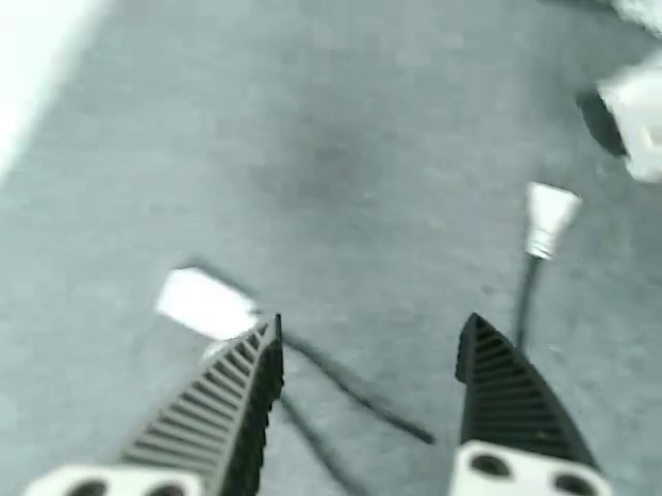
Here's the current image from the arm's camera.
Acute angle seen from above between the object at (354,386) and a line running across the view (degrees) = 34
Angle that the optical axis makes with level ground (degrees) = 76
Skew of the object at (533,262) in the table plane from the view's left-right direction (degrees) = 77
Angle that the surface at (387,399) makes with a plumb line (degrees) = 90
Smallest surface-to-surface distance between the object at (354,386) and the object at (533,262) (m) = 0.072
